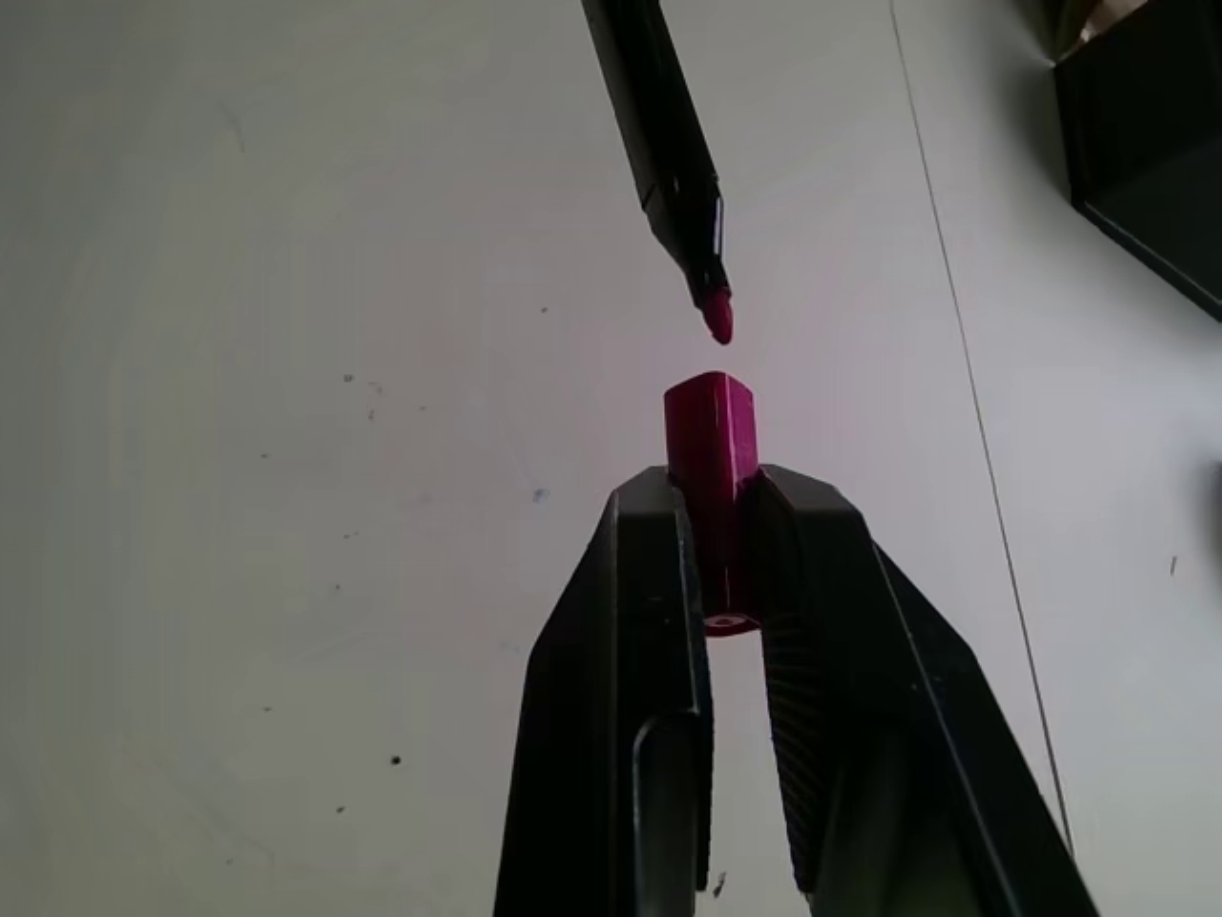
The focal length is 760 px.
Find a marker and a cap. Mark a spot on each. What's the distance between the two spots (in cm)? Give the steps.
Marker: at (657, 144), depth ≈ 10.1 cm
Cap: at (713, 447), depth ≈ 9.7 cm
Gap in the image plane ≈ 4.1 cm
Depth gap = 10.1 - 9.7 = 0.4 cm
Total distance = sqrt(gap in the image plane^2 + depth gap^2) = sqrt(4.1^2 + 0.4^2) = 4.1 cm
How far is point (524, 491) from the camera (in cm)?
18.7
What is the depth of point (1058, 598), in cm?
27.1
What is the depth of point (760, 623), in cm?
8.6
